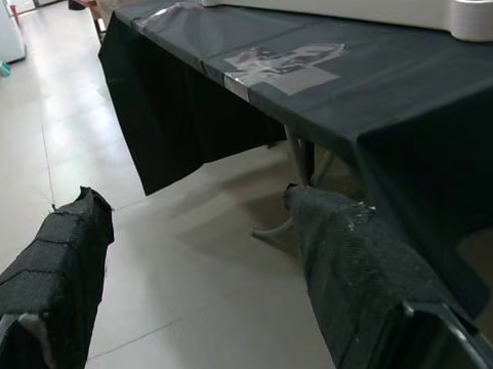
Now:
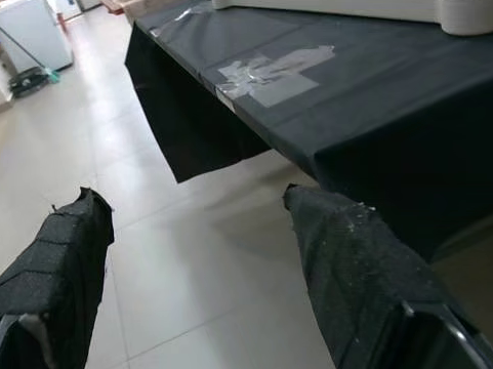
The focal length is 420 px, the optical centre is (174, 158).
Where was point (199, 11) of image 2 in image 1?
[187, 6]
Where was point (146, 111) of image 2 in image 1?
[116, 106]
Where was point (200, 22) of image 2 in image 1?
[190, 15]
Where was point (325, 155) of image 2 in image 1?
[367, 139]
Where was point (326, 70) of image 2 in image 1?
[342, 64]
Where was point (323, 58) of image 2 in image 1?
[336, 54]
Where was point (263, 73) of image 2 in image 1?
[276, 64]
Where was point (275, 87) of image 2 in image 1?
[292, 77]
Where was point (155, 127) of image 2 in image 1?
[123, 124]
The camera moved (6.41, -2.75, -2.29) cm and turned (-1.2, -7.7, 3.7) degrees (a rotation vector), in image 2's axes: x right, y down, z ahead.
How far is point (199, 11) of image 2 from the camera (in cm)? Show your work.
In image 1: (187, 6)
Lens distortion: small
With the camera's turn undone = (187, 6) rotated by (1.2, 7.7, -3.7) degrees = (234, -8)
Parallax in x = 234 - 199 = 35 px
Pixels from centre = 234 - 174 = 60 px
Depth = (focal length * move right - pixels from centre * move ahead) / parallax = (420 * 6.41 - 60 * (-2.29)) / 35 = (2692.2 - (-137.4)) / 35 = 2829.6 / 35 = 80.8 cm
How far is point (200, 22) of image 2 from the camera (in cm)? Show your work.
In image 1: (190, 15)
Lens distortion: small
With the camera's turn undone = (190, 15) rotated by (1.2, 7.7, -3.7) degrees = (238, 1)
Parallax in x = 238 - 200 = 38 px
Pixels from centre = 238 - 174 = 64 px
Depth = (focal length * move right - pixels from centre * move ahead) / parallax = (420 * 6.41 - 64 * (-2.29)) / 38 = (2692.2 - (-146.56)) / 38 = 2838.76 / 38 = 74.7 cm
